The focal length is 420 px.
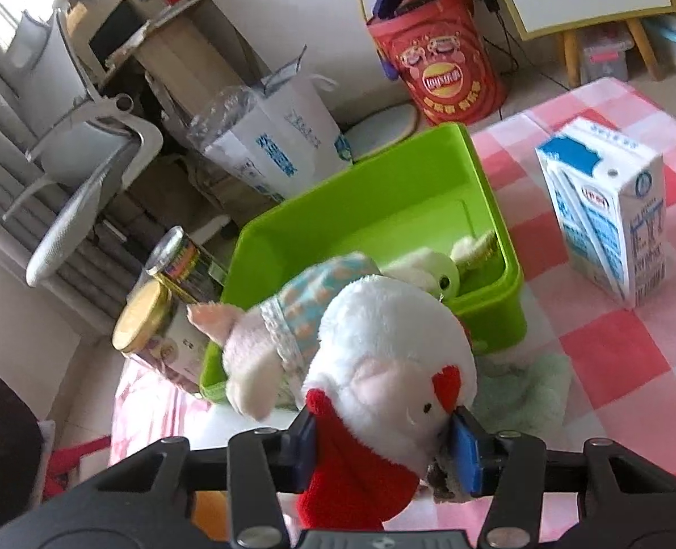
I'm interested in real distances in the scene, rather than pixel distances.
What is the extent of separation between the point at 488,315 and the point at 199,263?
0.264 meters

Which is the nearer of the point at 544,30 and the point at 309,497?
the point at 309,497

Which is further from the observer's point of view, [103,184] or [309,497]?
[103,184]

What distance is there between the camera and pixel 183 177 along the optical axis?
5.908 ft

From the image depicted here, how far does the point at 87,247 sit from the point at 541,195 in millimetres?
1632

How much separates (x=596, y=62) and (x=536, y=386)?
0.940 m

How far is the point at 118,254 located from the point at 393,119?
3.877 ft

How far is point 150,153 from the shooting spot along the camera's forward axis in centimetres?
109.8

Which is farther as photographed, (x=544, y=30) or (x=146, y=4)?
(x=146, y=4)

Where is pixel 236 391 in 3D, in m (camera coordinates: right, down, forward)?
(-0.056, 0.063, 0.222)

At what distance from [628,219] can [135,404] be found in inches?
22.45

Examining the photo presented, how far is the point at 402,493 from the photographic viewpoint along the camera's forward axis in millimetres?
117

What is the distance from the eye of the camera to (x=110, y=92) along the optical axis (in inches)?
43.29

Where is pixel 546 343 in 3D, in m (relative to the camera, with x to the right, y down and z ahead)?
(0.131, 0.042, 0.243)

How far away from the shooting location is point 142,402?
0.497m

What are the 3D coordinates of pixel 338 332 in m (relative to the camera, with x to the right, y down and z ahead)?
(0.000, 0.018, 0.128)

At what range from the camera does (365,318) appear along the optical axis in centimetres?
12.6

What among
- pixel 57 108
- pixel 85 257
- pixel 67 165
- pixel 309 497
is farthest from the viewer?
pixel 85 257

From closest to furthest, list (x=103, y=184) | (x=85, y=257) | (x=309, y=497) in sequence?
1. (x=309, y=497)
2. (x=103, y=184)
3. (x=85, y=257)

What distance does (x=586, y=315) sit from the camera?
237mm

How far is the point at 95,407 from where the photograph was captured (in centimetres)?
132.9

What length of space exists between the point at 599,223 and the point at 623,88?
0.280 m

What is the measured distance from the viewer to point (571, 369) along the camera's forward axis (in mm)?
220
